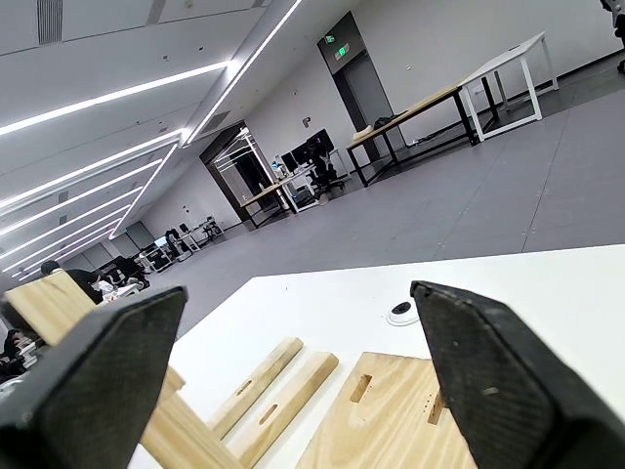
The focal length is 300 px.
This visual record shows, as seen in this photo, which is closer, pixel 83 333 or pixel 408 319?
pixel 83 333

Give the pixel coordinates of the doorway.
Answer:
(365, 93)

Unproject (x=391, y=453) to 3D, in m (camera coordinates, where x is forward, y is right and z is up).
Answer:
(0.232, 0.066, -0.150)

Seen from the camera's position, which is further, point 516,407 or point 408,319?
point 408,319

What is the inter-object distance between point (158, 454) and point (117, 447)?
0.222 m

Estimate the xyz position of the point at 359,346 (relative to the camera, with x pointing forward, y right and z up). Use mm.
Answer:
(418, 75, -120)

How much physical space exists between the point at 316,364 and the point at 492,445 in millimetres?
352

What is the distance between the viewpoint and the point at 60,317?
218 millimetres

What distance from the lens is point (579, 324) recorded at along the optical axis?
0.274 metres

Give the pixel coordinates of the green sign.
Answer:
(342, 50)

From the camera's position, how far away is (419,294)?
9.2 cm

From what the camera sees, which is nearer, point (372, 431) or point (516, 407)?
point (516, 407)

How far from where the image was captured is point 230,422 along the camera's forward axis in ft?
1.346

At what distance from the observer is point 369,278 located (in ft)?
1.857

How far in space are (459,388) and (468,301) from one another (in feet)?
0.073

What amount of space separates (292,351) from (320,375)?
0.096 meters

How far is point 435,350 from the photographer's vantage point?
0.087 metres

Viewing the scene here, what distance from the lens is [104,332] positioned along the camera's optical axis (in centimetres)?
6.1

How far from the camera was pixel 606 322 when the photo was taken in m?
0.261
